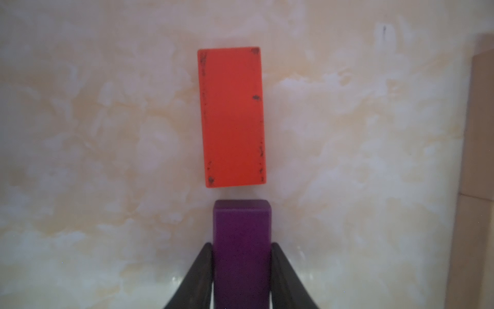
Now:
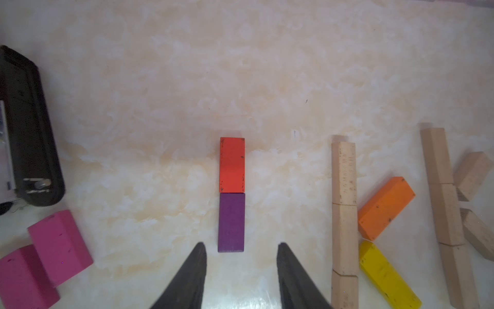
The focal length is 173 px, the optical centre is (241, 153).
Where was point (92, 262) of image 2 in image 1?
out of view
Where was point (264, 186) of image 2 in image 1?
[306, 159]
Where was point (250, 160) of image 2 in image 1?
[276, 102]
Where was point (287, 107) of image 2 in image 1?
out of view
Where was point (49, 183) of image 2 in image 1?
out of view
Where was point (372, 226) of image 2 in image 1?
out of view
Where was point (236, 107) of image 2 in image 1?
out of view
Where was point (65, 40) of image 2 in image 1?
out of view
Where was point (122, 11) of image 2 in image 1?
out of view
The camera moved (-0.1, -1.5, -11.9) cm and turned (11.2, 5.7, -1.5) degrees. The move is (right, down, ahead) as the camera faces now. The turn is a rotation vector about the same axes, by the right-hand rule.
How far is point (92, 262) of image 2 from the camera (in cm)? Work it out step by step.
Same point in image 1: out of view, so can't triangulate
Estimated depth ≈ 18.1 cm
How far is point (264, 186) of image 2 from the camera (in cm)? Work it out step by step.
Same point in image 1: (306, 159)
Lens distortion: small
Without the rotation = (306, 159) rotated by (-11.2, -5.7, 1.5) degrees = (288, 194)
Disparity in x = 288 − 264 = 24 px
Pixels from centre = 288 − 241 = 47 px
Depth = (focal length × move right − pixels from centre × move ahead) / disparity = (173 × (-0.1) − 47 × (-11.9)) / 24 = (-17.3 − (-559.3)) / 24 = 542 / 24 = 22.6 cm
